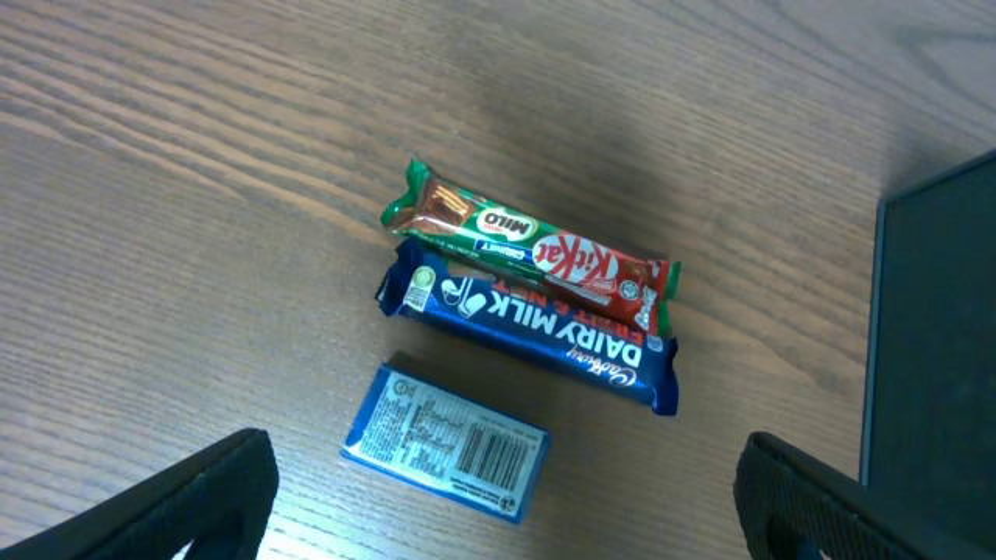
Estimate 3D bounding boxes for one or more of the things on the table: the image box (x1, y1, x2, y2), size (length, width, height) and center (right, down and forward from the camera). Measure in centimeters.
green red chocolate bar: [381, 160, 680, 336]; [13.9, 3.8, 2.1]; [1.8, -1.4, 23.9] cm

